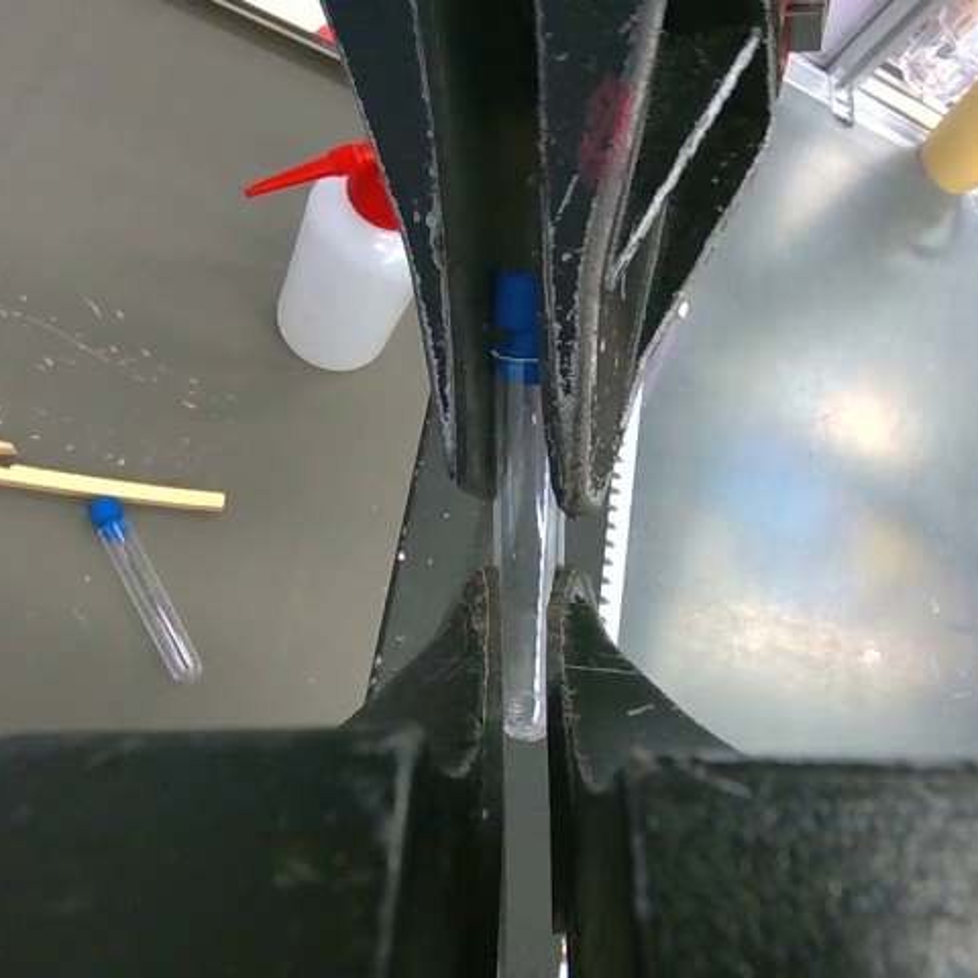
1. Ranked by vertical place in the image, with rank 1 nearest the top edge, which of the wooden clamp at column 29, row 475 or the blue cap at column 516, row 318 has the lower-numbered rank?
the blue cap
2. Which is nearer to bumping into the top border of the picture: the wooden clamp at column 29, row 475 or the blue cap at column 516, row 318?
the blue cap
3. Which sideways error, right or left from the camera's view, does the wooden clamp at column 29, row 475 have when the gripper is the reference?
left
4. If the arm drove the camera straight at either of the blue cap at column 516, row 318 or the wooden clamp at column 29, row 475 at the same speed, which would leave more time to stop before impact?
the wooden clamp
5. Should the camera pan right to bring the wooden clamp at column 29, row 475 to the centre of the shot?
no
